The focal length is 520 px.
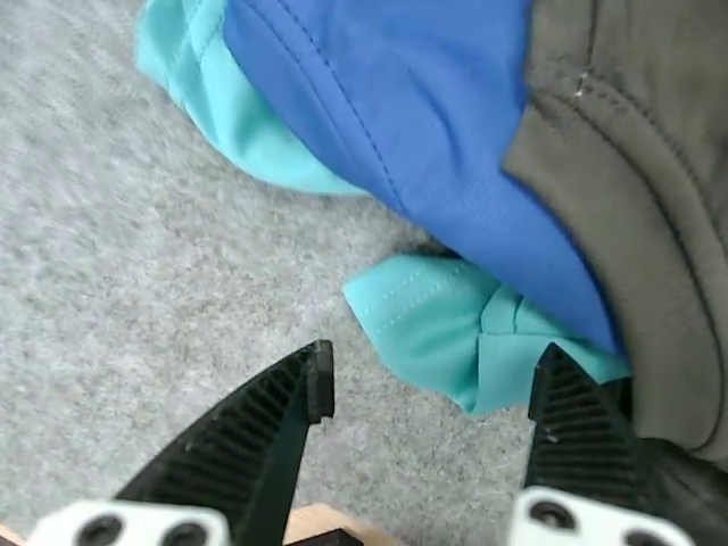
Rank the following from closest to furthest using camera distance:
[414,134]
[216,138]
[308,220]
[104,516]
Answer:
1. [104,516]
2. [414,134]
3. [216,138]
4. [308,220]

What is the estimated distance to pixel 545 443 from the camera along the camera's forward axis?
9.2cm

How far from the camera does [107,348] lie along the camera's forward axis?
0.599 feet

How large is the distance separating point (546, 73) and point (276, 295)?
10.5cm

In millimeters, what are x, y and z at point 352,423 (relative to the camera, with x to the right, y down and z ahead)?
(0, 58, 191)

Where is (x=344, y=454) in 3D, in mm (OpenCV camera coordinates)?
(-3, 70, 195)

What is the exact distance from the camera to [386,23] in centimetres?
12.5

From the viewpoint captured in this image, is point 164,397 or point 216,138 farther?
point 164,397

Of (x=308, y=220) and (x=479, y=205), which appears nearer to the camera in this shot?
(x=479, y=205)

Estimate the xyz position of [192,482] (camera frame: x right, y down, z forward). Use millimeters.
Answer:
(-26, 35, 85)

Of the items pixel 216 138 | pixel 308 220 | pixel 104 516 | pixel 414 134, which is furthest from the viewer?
pixel 308 220

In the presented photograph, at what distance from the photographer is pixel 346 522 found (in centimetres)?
20.6

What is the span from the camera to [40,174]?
0.540 feet

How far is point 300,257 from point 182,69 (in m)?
0.07

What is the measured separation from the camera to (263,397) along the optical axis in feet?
0.35

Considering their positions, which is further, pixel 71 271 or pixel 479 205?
pixel 71 271

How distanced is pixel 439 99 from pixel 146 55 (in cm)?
8.1

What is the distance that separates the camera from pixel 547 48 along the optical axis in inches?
5.09

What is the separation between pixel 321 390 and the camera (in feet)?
0.39

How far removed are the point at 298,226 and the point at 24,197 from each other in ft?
0.29

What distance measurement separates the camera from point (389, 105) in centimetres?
12.6

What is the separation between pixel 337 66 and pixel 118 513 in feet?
0.34

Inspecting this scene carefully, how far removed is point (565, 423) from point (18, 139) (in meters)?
0.17
